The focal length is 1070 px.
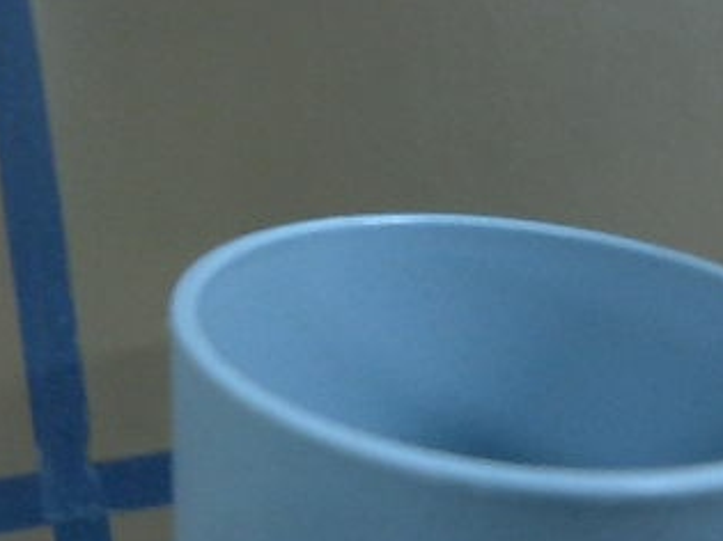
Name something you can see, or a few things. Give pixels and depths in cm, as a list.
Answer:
- cup [519,494]: 10.6 cm

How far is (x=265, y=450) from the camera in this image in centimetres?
11.3

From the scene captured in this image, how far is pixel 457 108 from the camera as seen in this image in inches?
8.36

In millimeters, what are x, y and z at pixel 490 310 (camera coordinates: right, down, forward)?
(19, 6, 159)

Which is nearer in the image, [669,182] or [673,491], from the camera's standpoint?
[673,491]

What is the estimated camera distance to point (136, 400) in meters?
0.207

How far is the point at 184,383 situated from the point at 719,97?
0.458 feet

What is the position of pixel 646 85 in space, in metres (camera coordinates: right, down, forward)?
(0.059, -0.038, 0.217)

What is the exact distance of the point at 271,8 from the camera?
0.679 feet

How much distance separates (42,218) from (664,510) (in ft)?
0.448

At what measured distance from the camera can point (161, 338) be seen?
207 mm

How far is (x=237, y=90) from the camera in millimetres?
207

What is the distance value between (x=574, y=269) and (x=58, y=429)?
104mm

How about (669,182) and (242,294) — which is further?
(669,182)

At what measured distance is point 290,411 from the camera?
11.4cm

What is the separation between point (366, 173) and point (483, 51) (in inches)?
1.35

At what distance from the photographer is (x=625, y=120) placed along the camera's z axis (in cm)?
21.7

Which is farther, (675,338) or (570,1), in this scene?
(570,1)
